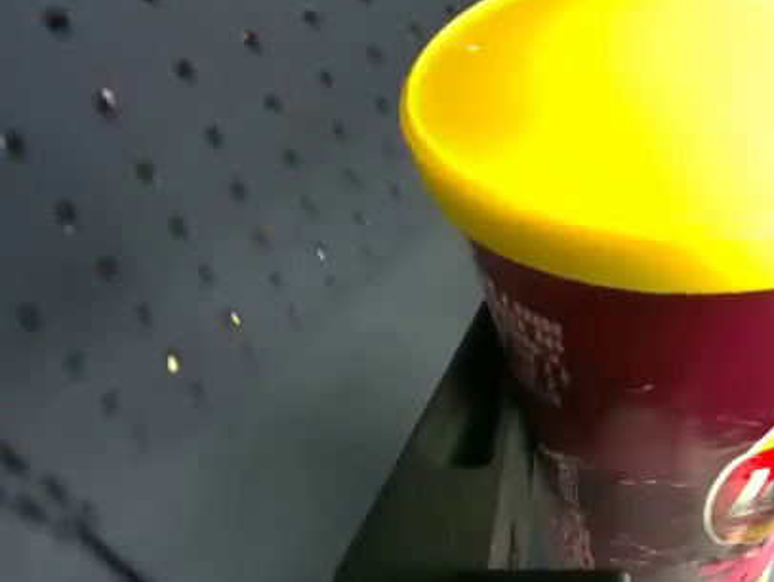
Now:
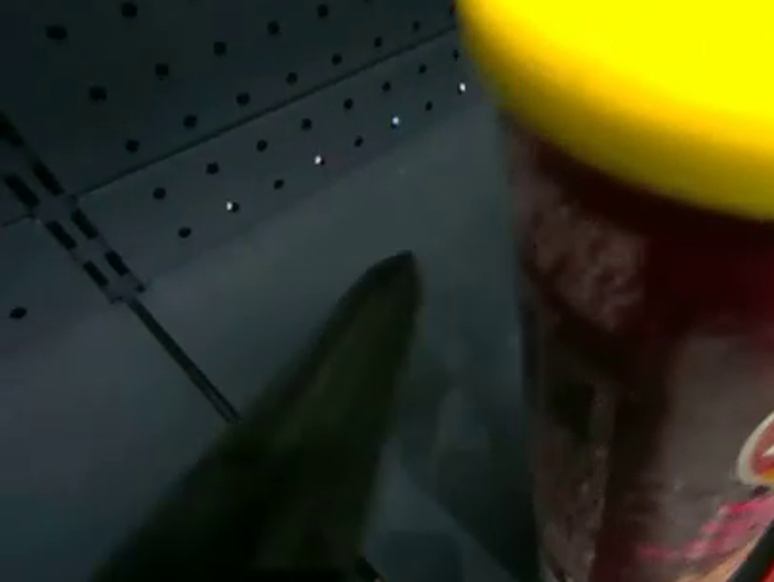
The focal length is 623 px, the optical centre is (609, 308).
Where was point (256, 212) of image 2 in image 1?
[271, 347]
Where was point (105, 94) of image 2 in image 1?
[117, 265]
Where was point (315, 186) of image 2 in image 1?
[328, 306]
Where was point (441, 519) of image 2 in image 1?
out of view
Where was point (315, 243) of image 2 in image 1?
[341, 375]
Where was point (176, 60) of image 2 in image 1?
[186, 213]
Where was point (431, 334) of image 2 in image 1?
hidden
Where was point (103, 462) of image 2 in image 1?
out of view
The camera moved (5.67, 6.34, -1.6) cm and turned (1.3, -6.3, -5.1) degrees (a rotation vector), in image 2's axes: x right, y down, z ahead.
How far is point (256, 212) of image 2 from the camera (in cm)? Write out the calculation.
Match in image 1: (271, 347)
Lens distortion: small
With the camera's turn undone = (271, 347) rotated by (-1.3, 6.3, 5.1) degrees = (352, 333)
Shift in y = 333 - 212 = 121 px
Pixels from centre = 333 - 308 = 25 px
Depth = (focal length · move down - pixels from centre · move ahead) / shift = (623 · 6.34 - 25 · (-1.6)) / 121 = (3949.82 - (-40)) / 121 = 3989.82 / 121 = 33.0 cm
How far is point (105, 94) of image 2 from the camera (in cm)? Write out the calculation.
Match in image 1: (117, 265)
Lens distortion: small
With the camera's turn undone = (117, 265) rotated by (-1.3, 6.3, 5.1) degrees = (225, 245)
Shift in y = 245 - 94 = 151 px
Pixels from centre = 245 - 308 = -63 px
Depth = (focal length · move down - pixels from centre · move ahead) / shift = (623 · 6.34 - (-63) · (-1.6)) / 151 = (3949.82 - 100.8) / 151 = 3849.02 / 151 = 25.5 cm
